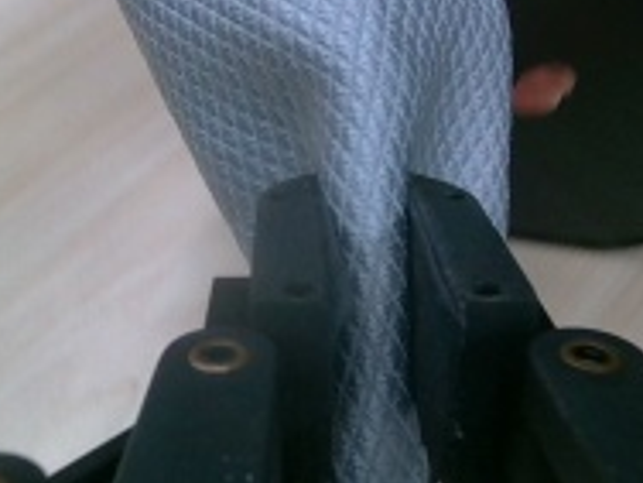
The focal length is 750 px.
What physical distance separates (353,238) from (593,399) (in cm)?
3.7

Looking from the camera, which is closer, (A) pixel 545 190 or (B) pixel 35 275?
(B) pixel 35 275

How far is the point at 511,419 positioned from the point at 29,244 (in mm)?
219

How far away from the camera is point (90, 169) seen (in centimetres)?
27.0

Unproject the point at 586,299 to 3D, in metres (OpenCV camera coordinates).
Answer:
(0.095, 0.021, 0.274)

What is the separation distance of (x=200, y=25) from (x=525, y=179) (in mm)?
207

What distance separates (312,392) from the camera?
0.254 ft

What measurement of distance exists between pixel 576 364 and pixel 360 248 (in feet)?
0.104

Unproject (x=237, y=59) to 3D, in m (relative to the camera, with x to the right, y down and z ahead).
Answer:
(-0.011, -0.025, 0.100)

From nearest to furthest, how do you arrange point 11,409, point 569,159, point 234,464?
point 234,464 → point 11,409 → point 569,159

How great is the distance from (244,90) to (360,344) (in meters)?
0.038

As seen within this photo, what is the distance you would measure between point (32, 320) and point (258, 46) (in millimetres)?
183

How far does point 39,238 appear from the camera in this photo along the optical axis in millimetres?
259

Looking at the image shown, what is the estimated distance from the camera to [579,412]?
0.210ft

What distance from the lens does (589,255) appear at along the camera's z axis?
280 mm

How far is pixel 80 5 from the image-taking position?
0.294m

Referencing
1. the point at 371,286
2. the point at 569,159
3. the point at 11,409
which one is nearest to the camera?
the point at 371,286

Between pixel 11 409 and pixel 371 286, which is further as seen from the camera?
pixel 11 409

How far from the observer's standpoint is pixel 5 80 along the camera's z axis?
27.9 centimetres

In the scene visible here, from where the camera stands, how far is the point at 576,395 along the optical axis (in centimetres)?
6.6

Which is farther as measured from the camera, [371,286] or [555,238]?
[555,238]

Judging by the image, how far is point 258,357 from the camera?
0.228 feet

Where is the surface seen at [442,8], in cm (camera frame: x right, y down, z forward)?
(1.7, -3.2, 10.1)
